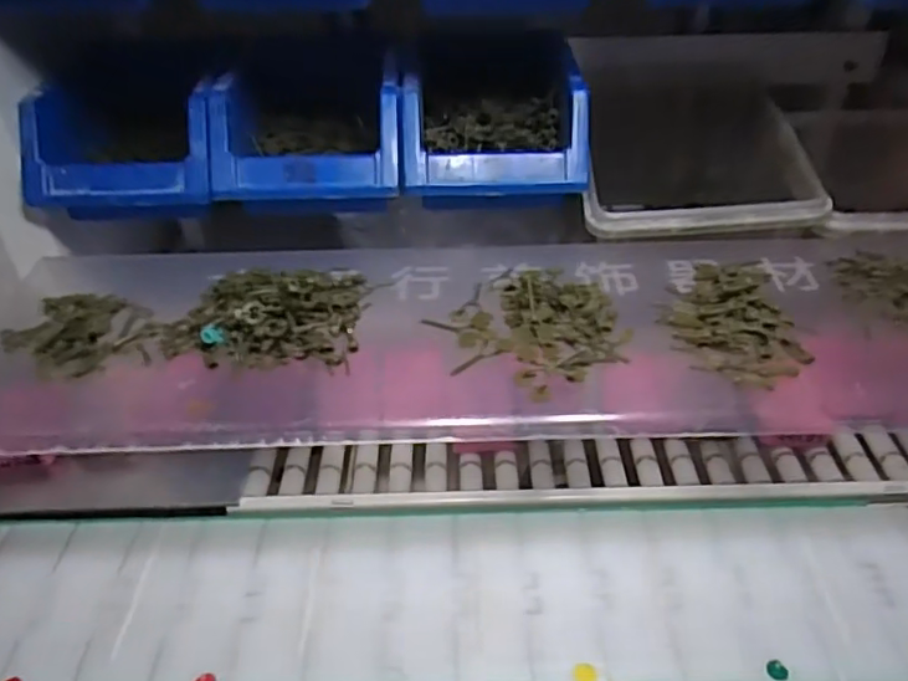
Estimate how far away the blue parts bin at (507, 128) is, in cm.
52.3
